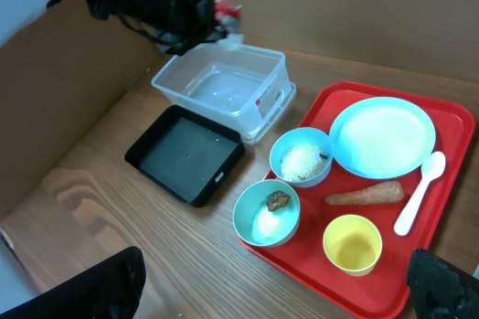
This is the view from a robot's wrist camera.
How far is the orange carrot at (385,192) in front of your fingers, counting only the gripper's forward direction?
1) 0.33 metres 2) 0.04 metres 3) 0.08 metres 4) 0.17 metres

1)

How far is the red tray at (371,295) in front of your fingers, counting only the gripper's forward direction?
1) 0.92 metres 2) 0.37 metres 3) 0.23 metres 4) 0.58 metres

3)

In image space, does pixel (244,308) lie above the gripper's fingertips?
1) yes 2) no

2)

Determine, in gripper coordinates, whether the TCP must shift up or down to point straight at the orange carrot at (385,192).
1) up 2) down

2)

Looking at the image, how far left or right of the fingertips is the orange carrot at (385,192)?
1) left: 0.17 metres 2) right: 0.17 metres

2)

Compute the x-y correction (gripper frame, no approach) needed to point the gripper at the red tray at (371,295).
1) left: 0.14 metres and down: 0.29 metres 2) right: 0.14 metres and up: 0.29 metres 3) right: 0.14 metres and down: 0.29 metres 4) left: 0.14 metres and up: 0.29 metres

3)

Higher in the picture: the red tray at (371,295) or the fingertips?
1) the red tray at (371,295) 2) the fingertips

2)

